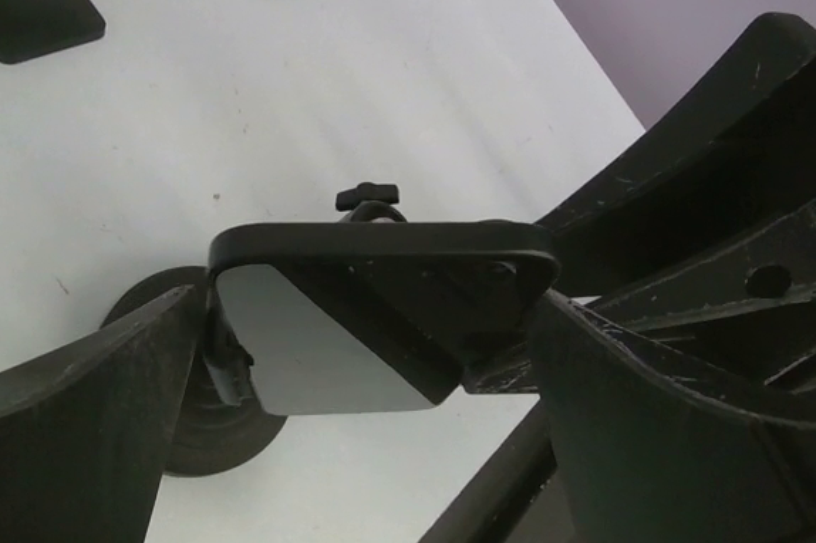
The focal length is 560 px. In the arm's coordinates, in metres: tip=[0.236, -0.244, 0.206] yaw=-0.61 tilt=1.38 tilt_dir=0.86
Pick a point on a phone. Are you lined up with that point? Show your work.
Phone: pixel (333, 337)
Where the gripper would land if lowered straight down: (359, 286)
Error right in the image ≈ -0.006 m
Error up in the image ≈ -0.014 m
Image right, in the arm's axes = (cos(yaw), sin(yaw)) = (cos(-0.61), sin(-0.61)) = (0.820, -0.573)
Image up, in the arm's axes = (-sin(yaw), cos(yaw)) = (0.573, 0.820)
Move = error right × image right + error up × image up = -0.006 × (0.820, -0.573) + (-0.014) × (0.573, 0.820) = (-0.013, -0.008) m
Target = tip + move = (0.236, -0.244) + (-0.013, -0.008) = (0.223, -0.252) m
Distance to move = √((-0.013)² + (-0.008)²) = 0.015 m
Lined up (within 0.02 m)? 0.015 < 0.02, so yes
